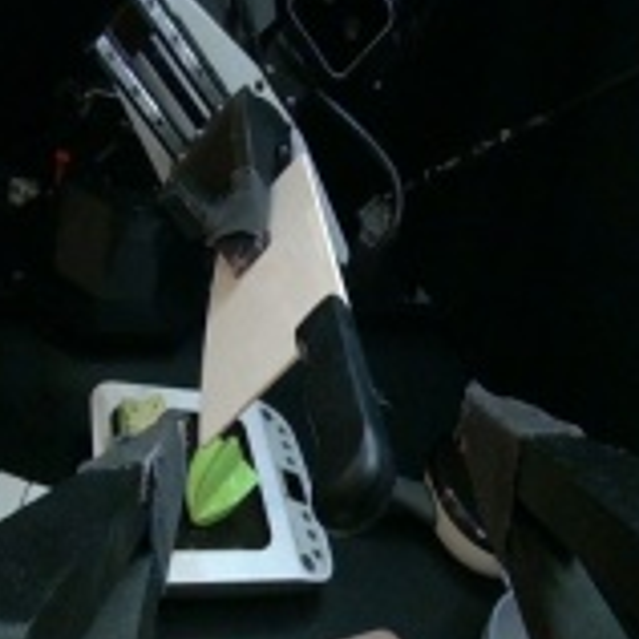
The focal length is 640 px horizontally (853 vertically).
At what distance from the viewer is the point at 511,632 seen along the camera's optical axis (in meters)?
0.522

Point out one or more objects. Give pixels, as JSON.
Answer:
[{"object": "black handle", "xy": [337, 426]}, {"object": "pale blade", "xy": [264, 289]}]

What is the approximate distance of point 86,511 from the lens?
9.7 centimetres

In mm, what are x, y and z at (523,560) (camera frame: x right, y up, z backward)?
(39, -34, -121)

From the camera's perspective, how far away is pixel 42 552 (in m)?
0.086

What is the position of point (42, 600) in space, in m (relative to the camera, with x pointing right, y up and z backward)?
(-0.034, -0.026, -0.076)

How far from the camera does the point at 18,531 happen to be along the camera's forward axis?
0.296ft

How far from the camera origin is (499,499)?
0.426 feet

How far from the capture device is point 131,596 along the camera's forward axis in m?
0.114

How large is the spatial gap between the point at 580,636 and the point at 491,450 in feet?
0.106

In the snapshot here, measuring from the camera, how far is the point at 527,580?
119 mm

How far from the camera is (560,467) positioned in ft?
0.344
